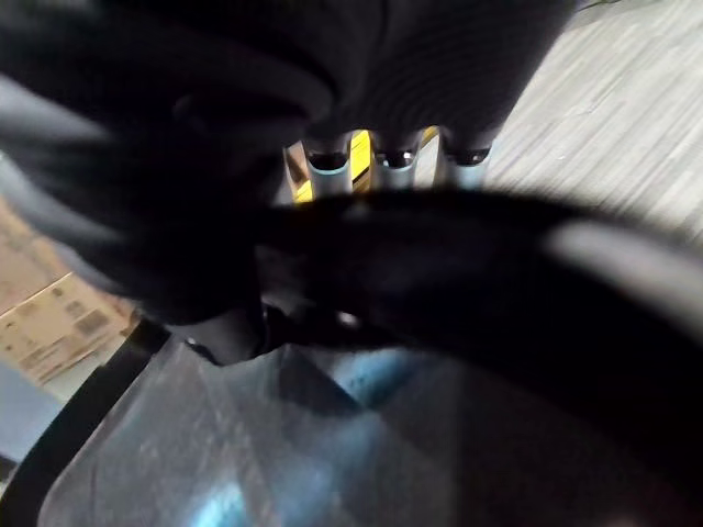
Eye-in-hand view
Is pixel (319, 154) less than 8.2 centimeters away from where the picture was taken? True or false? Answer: false
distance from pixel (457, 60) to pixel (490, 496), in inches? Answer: 4.8
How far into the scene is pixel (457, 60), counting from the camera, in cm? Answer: 8.5
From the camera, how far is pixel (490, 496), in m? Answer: 0.104
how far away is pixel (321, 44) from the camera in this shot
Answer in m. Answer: 0.065
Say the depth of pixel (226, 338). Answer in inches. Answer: 4.6
